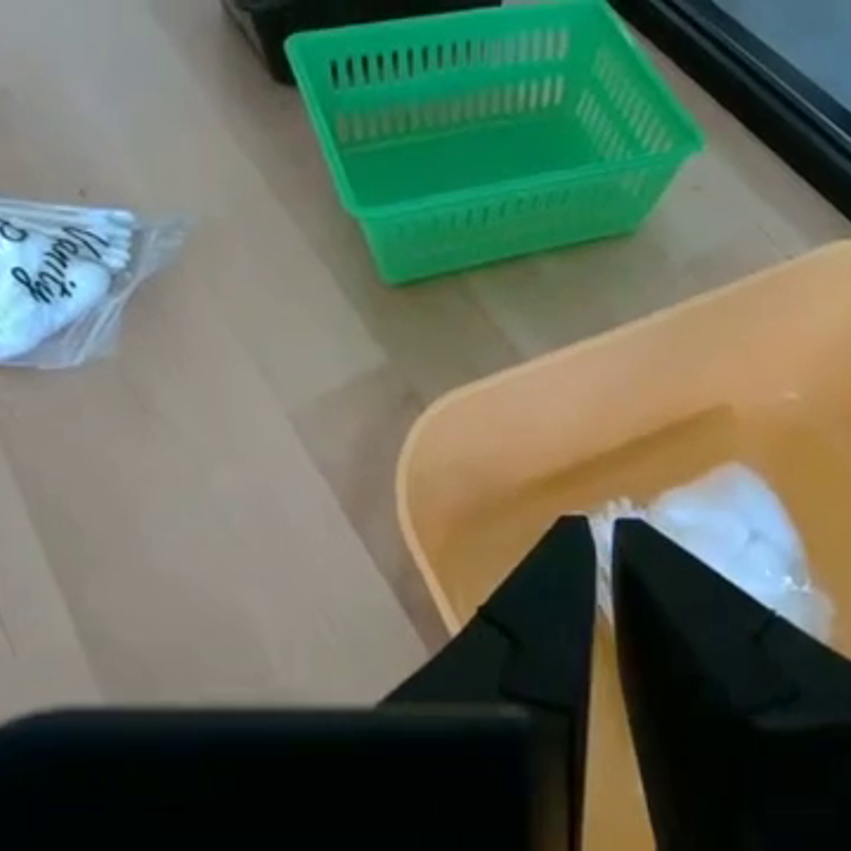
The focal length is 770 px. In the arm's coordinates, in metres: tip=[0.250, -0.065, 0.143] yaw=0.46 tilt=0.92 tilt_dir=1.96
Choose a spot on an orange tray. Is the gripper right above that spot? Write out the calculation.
Orange tray: at (830, 374)
Going straight down, the gripper lands at: (525, 746)
Gap right in the picture ≈ 0.120 m
Gap up in the picture ≈ 0.138 m
Picture right, in the arm's axes = (cos(yaw), sin(yaw)) = (cos(0.46), sin(0.46)) = (0.896, 0.444)
Picture up, in the arm's axes = (-sin(yaw), cos(yaw)) = (-0.444, 0.896)
Move = gap right · picture right + gap up · picture up = 0.120 · (0.896, 0.444) + 0.138 · (-0.444, 0.896) = (0.046, 0.177) m
New position = tip + move = (0.250, -0.065) + (0.046, 0.177) = (0.296, 0.112) m
Length of the move = √(0.046² + 0.177²) = 0.183 m
Lined up (within 0.02 m)? 0.183 ≥ 0.02, so no
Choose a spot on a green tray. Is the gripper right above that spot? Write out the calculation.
Green tray: at (509, 133)
Going straight down, the gripper lands at: (525, 746)
Gap right in the picture ≈ -0.011 m
Gap up in the picture ≈ 0.292 m
Picture right, in the arm's axes = (cos(yaw), sin(yaw)) = (cos(0.46), sin(0.46)) = (0.896, 0.444)
Picture up, in the arm's axes = (-sin(yaw), cos(yaw)) = (-0.444, 0.896)
Move = gap right · picture right + gap up · picture up = -0.011 · (0.896, 0.444) + 0.292 · (-0.444, 0.896) = (-0.140, 0.257) m
New position = tip + move = (0.250, -0.065) + (-0.140, 0.257) = (0.110, 0.192) m
Length of the move = √((-0.140)² + 0.257²) = 0.293 m
Lined up (within 0.02 m)? 0.293 ≥ 0.02, so no
